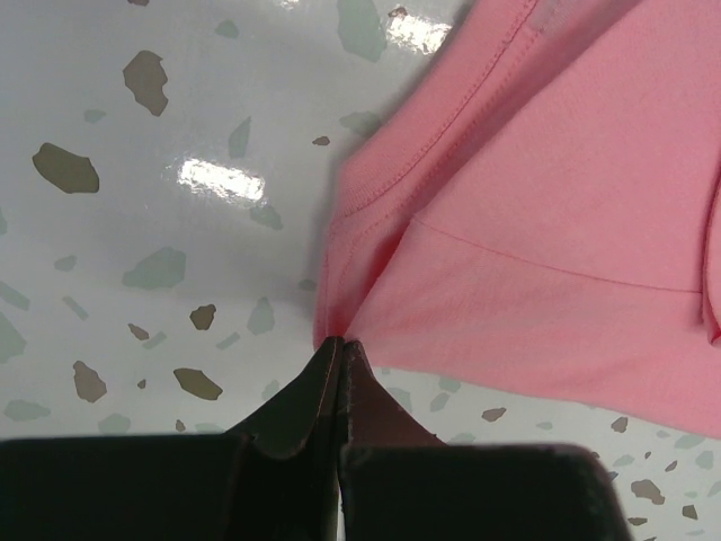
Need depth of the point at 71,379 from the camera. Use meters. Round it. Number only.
0.17
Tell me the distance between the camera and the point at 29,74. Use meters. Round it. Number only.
0.12
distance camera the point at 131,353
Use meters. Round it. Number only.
0.17
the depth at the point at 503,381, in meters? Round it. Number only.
0.19
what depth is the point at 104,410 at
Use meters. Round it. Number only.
0.18
